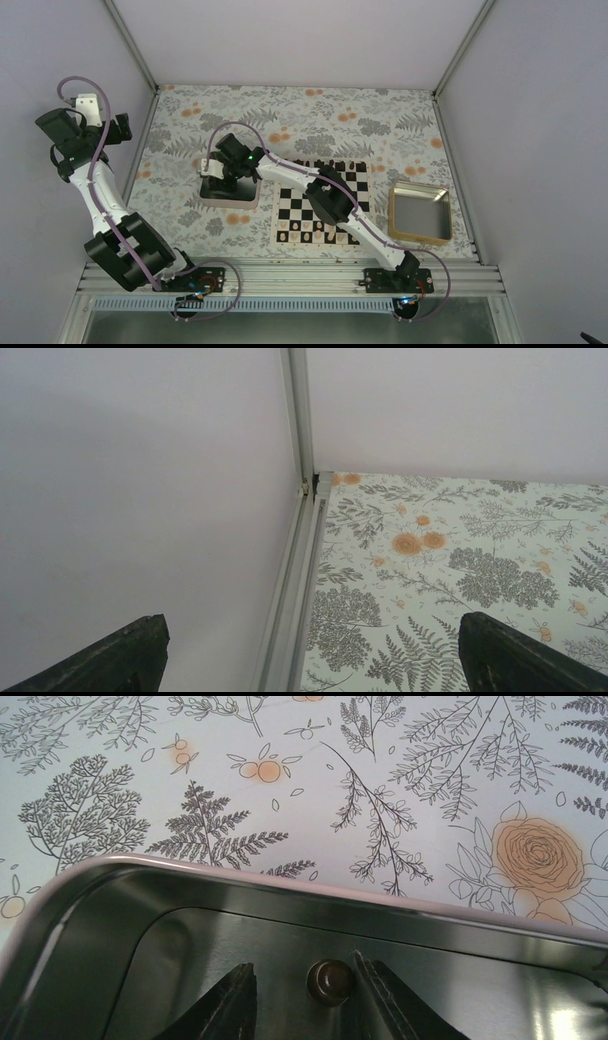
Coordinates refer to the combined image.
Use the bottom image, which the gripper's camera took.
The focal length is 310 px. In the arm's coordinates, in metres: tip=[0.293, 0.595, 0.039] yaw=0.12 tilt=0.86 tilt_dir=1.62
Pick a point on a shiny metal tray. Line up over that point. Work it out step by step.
Shiny metal tray: pixel (215, 893)
Going straight down, the gripper lands at: (309, 981)
Error right in the image ~ -0.030 m
Error up in the image ~ 0.025 m
Image right, in the arm's axes = (cos(yaw), sin(yaw)) = (cos(0.12), sin(0.12)) = (0.993, 0.120)
Image up, in the arm's axes = (-sin(yaw), cos(yaw)) = (-0.120, 0.993)
Move = error right * image right + error up * image up = -0.030 * (0.993, 0.120) + 0.025 * (-0.120, 0.993) = (-0.033, 0.021) m
Target = tip + move = (0.293, 0.595) + (-0.033, 0.021) = (0.260, 0.616) m
Distance to move = sqrt((-0.033)**2 + 0.021**2) = 0.039 m
Already lined up (within 0.02 m)? 0.039 >= 0.02, so no
